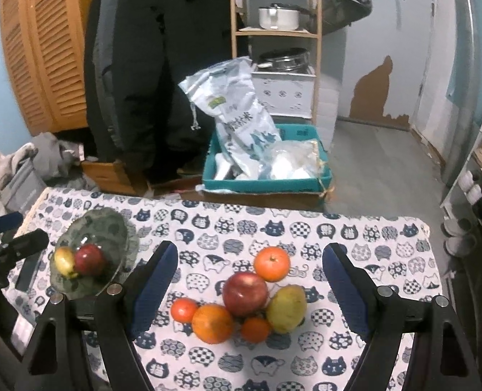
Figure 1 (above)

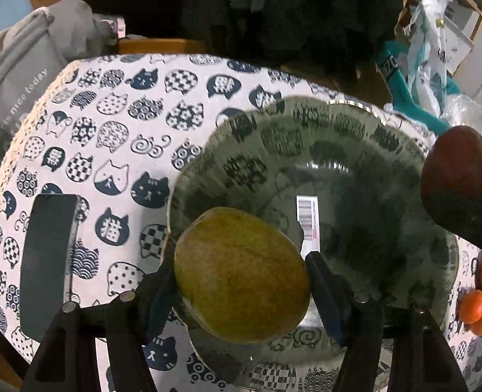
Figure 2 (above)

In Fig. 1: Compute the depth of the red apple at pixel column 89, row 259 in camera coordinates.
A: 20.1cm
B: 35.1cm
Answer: B: 35.1cm
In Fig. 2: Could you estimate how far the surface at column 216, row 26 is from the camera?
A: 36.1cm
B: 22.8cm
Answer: A: 36.1cm
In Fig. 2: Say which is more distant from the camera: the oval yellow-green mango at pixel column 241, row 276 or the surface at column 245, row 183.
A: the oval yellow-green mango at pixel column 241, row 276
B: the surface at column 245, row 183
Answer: B: the surface at column 245, row 183
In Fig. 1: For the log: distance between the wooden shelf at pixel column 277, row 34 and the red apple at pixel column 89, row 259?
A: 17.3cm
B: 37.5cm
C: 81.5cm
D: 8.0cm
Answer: C: 81.5cm
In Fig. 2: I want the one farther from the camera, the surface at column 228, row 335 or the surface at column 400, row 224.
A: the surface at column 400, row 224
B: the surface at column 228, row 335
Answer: A: the surface at column 400, row 224
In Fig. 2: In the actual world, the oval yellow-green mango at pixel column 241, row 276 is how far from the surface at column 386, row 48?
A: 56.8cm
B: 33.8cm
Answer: A: 56.8cm
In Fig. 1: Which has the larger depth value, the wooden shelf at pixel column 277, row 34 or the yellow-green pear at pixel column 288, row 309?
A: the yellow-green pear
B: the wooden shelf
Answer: B: the wooden shelf
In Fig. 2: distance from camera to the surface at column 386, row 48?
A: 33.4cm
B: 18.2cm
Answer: A: 33.4cm
